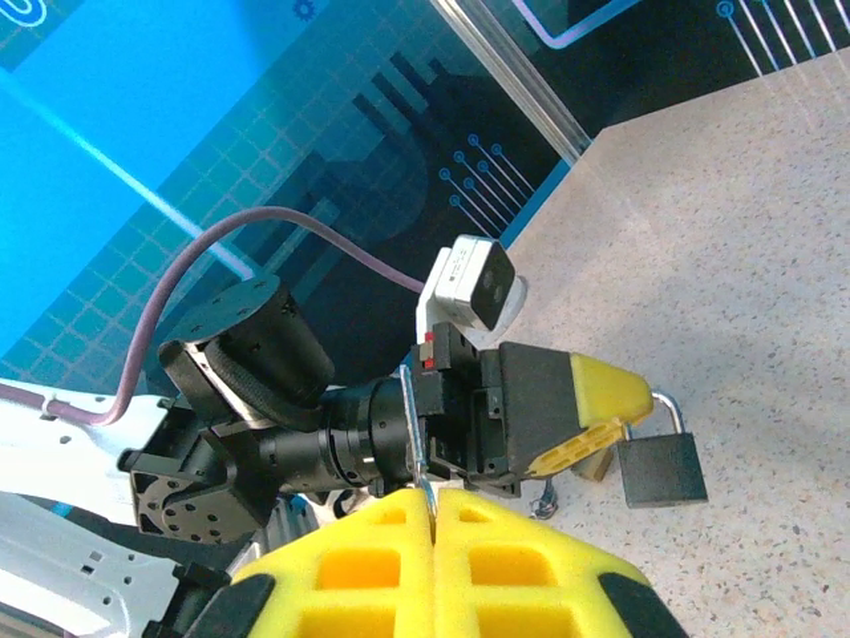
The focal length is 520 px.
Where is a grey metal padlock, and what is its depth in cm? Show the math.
Position in the image: (659, 465)
Edges: (620, 455), (694, 444)
Size in the image = √((694 − 620)² + (455 − 444)²) = 75 px
Real size ≈ 3.0 cm
Depth = focal length × real size ÷ size in the image = 520 × 3.0 ÷ 75 = 20.8 cm
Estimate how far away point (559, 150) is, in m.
0.865
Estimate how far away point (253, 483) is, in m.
0.279
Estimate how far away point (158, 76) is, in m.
0.647
